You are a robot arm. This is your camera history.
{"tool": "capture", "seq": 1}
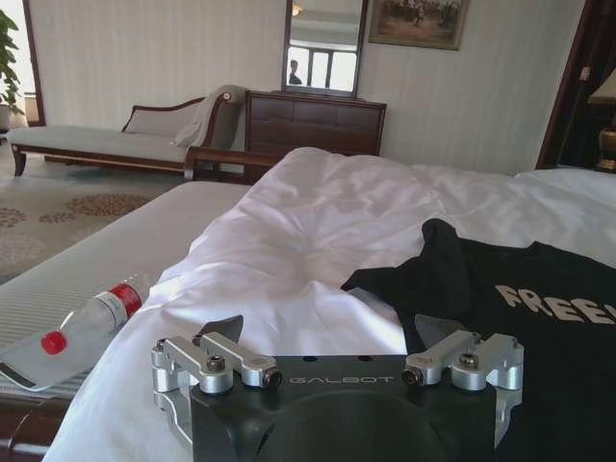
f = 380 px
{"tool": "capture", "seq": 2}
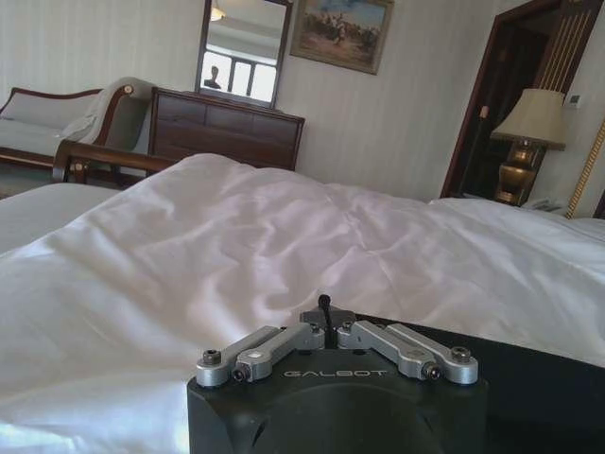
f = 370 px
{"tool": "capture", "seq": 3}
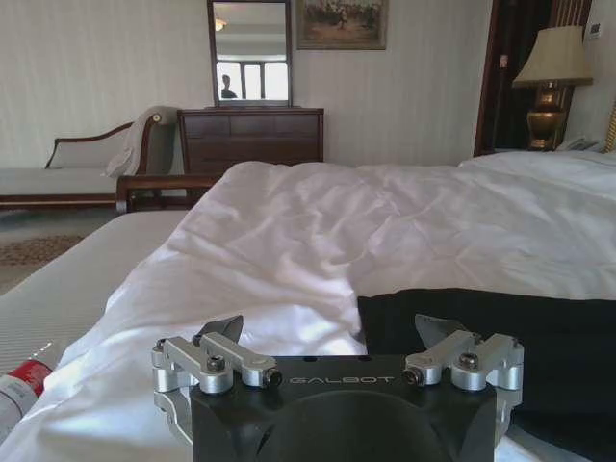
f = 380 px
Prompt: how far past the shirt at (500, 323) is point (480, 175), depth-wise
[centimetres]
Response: Approximately 90cm.

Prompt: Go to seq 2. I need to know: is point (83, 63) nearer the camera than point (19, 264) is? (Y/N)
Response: N.

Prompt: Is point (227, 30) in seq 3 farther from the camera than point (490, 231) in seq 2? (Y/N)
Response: Y.

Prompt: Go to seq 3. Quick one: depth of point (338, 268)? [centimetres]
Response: Approximately 55cm.

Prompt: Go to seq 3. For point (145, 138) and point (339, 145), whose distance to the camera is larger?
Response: Point (339, 145).

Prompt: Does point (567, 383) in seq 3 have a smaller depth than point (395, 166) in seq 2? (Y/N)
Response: Y.

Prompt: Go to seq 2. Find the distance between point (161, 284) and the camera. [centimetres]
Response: Approximately 42cm.

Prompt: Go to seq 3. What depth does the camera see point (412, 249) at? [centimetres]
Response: Approximately 66cm.

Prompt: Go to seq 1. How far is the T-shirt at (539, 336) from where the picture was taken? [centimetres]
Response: Approximately 45cm.

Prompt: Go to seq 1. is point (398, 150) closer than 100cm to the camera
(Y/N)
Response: N.

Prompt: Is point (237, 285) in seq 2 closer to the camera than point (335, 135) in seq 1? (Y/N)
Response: Y.

